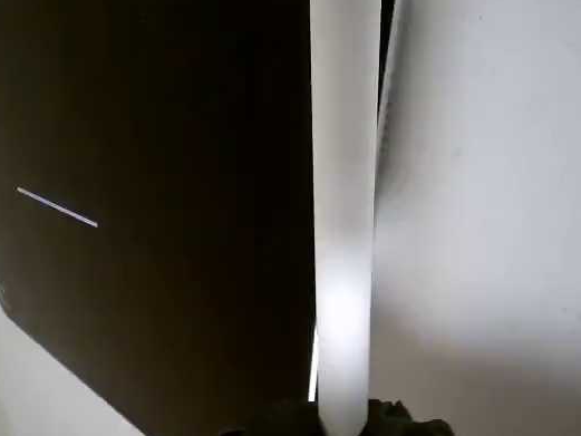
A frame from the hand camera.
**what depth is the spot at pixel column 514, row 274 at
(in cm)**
10.5

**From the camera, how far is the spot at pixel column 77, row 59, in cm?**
15.2

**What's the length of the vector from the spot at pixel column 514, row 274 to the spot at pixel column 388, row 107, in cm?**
5.6

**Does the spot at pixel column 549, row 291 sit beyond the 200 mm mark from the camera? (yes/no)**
No.

